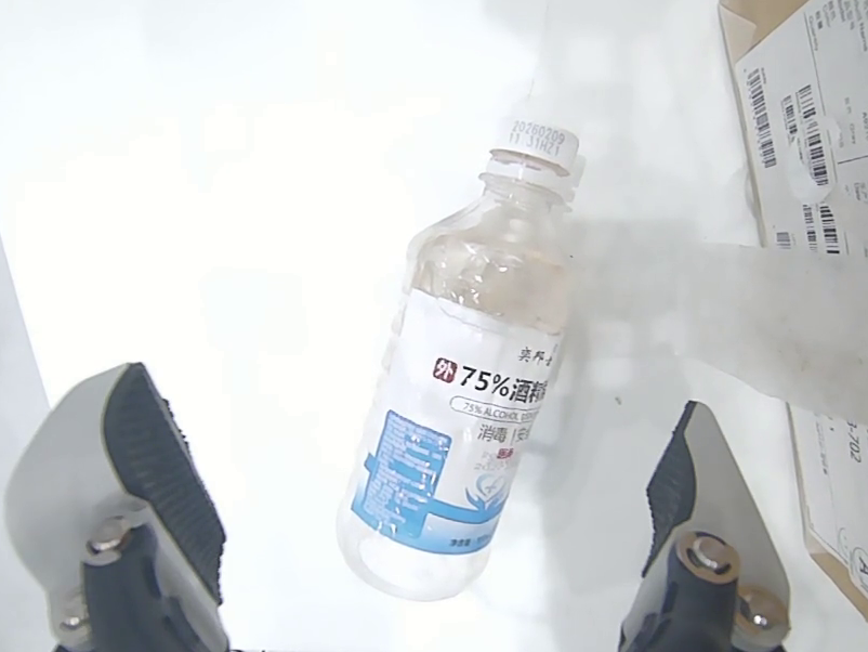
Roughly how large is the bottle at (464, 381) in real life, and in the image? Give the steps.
Actual size ≈ 17.4 cm
Opposite edges: (407, 599), (532, 125)
Size in the image = sqrt((532 - 407)^2 + (599 - 125)^2) = 490 px
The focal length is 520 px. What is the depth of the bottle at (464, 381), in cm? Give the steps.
Depth = focal length * actual size / size in the image = 520 * 17.4 / 490 = 18.5 cm
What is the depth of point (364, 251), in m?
0.230
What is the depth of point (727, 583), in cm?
8.0
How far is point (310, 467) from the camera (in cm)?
26.4
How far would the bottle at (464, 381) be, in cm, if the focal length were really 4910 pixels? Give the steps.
Depth = focal length * actual size / size in the image = 4910 * 17.4 / 490 = 174.4 cm
